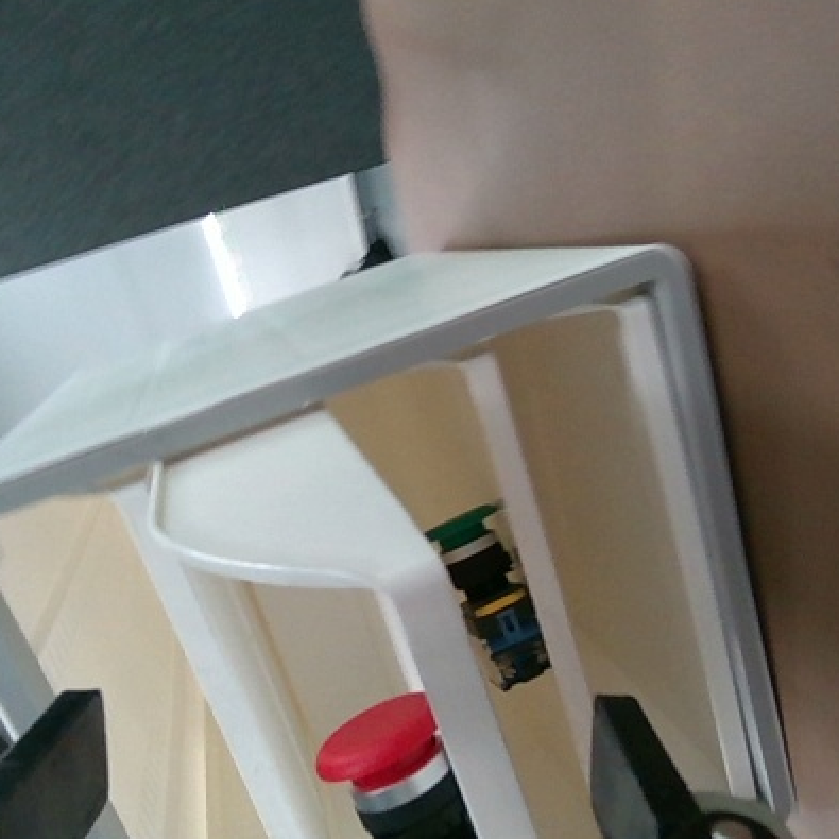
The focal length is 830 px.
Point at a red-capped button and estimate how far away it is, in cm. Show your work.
Location: (381, 746)
Opposite edges: (361, 715), (396, 783)
Size in pixels = sqrt((396 - 361)^2 + (783 - 715)^2) = 76 px
Physical size: about 2.2 cm
Depth = focal length * physical size / size in pixels = 830 * 2.2 / 76 = 24.0 cm
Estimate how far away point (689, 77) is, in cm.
28.1
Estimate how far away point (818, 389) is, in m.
0.270
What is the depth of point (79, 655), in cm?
35.1
